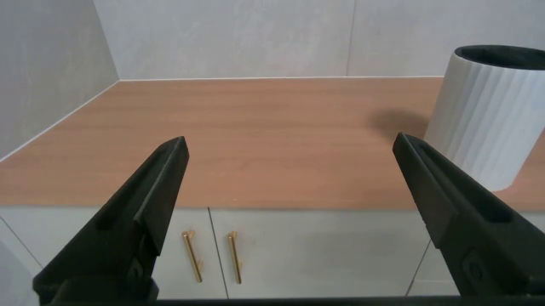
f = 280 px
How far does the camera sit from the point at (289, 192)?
Approx. 465 millimetres

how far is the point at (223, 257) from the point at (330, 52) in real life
Approx. 717 millimetres

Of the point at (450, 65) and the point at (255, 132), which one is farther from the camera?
The point at (255, 132)

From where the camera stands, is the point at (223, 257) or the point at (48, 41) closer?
The point at (223, 257)

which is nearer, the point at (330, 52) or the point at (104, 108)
The point at (104, 108)

